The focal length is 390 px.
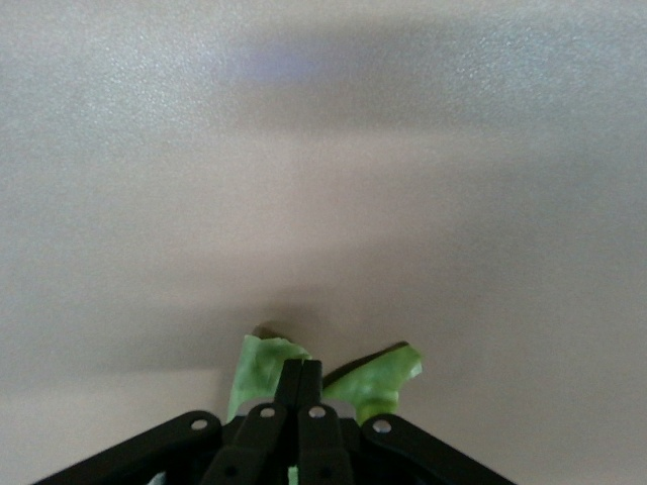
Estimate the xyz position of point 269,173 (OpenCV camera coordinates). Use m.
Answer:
(-0.021, -0.028, 0.147)

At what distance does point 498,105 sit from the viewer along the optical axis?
5.58 inches

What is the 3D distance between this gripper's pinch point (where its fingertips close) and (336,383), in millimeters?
20

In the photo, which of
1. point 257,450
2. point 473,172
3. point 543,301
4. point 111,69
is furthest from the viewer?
point 543,301

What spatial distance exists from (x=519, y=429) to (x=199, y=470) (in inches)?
6.72

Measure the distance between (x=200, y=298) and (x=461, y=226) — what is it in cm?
11.2

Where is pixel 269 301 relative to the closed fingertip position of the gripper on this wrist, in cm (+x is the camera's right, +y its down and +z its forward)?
(-1.4, -3.9, 0.3)

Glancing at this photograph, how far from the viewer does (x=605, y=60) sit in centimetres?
13.8

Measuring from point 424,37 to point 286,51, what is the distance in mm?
47

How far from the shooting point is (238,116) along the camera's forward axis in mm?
138

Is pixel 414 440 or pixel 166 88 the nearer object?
pixel 414 440

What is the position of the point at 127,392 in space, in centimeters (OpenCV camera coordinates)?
(-9.3, 6.8, 18.1)

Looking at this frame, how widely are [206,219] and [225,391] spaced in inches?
3.34

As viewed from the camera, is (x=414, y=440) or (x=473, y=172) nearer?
(x=414, y=440)

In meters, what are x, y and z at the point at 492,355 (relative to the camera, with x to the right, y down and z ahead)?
(0.079, 0.051, 0.184)

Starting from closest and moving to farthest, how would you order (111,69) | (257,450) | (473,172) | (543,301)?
(257,450)
(111,69)
(473,172)
(543,301)

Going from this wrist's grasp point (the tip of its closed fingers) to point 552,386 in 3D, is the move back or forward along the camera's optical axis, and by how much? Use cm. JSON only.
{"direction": "forward", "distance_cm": 3.0}

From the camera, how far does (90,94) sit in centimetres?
13.3

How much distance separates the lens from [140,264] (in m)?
0.157

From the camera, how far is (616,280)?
0.172 metres

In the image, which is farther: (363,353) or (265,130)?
(363,353)

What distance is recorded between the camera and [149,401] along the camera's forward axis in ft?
0.602

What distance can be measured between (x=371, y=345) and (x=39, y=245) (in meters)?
0.143

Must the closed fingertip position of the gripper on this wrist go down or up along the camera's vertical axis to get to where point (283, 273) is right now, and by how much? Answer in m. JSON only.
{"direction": "up", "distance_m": 0.051}

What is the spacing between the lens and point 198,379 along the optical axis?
0.180 metres

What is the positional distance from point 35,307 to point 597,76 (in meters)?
0.237

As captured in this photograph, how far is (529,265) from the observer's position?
16.7 cm
